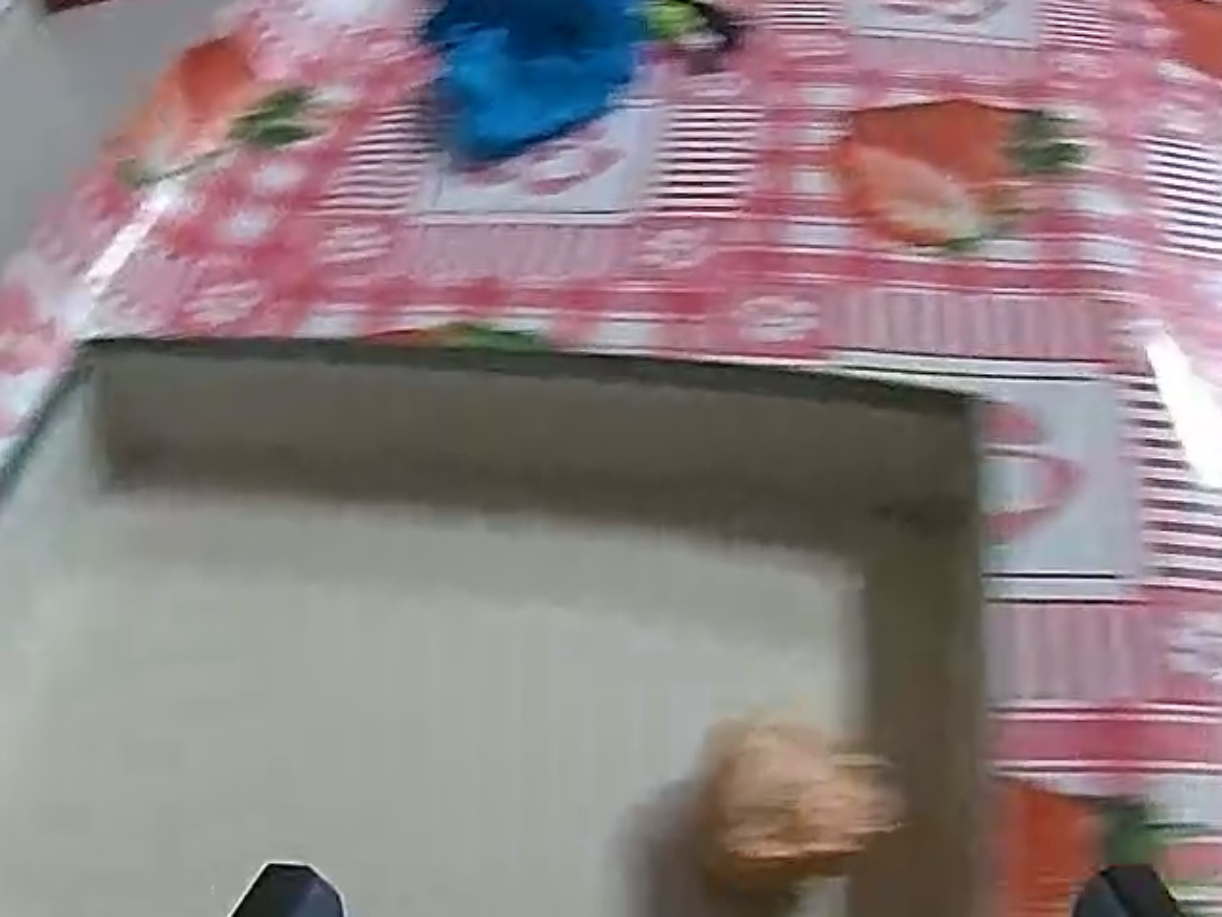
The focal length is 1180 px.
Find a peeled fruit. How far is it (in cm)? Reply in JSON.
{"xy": [789, 803], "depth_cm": 18.2}
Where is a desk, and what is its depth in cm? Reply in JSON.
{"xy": [1213, 79], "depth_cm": 36.8}
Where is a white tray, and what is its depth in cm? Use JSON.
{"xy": [925, 652], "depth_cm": 22.6}
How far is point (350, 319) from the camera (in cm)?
30.0
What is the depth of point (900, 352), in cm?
28.2
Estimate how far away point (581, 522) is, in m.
0.248
